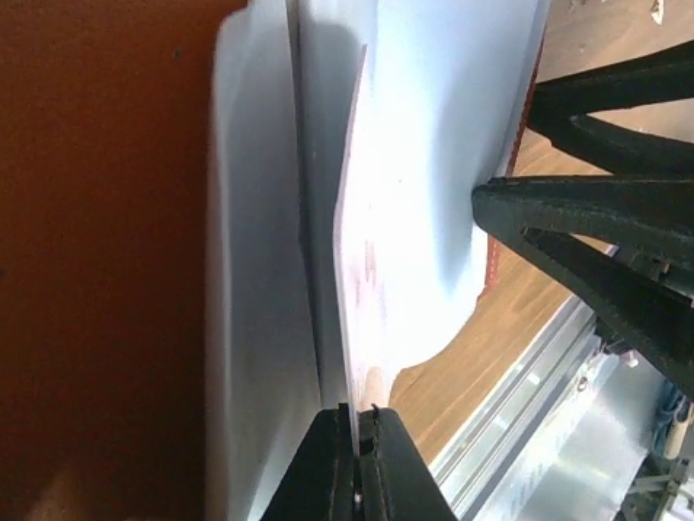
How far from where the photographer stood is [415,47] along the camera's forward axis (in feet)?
0.362

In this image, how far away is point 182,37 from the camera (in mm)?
79

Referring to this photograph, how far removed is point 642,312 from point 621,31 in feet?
0.430

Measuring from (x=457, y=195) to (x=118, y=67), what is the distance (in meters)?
0.092

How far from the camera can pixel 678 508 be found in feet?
10.108

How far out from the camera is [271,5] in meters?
0.087

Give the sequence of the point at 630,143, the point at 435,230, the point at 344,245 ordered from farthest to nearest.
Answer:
1. the point at 630,143
2. the point at 435,230
3. the point at 344,245

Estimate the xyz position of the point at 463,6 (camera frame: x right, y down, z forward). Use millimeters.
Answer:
(24, -52, 115)

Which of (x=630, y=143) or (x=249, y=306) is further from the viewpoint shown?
(x=630, y=143)

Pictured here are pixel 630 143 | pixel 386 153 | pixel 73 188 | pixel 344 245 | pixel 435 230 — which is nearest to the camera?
pixel 73 188

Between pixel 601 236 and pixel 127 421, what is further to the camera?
pixel 601 236

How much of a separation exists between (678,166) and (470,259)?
0.067 m

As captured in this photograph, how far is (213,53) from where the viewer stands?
0.084 metres

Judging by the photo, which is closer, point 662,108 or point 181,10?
point 181,10

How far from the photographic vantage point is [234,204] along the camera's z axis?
0.094 m

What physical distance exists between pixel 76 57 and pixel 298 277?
2.27 inches

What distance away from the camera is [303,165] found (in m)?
0.104

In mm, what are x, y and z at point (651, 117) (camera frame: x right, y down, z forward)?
(155, -73, 284)

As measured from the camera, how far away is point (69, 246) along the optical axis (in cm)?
7.7

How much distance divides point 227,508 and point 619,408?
1.488 feet

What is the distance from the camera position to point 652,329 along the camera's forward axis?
14.0cm

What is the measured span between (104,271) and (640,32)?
9.54 inches

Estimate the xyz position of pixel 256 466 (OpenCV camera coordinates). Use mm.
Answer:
(-18, 42, 118)
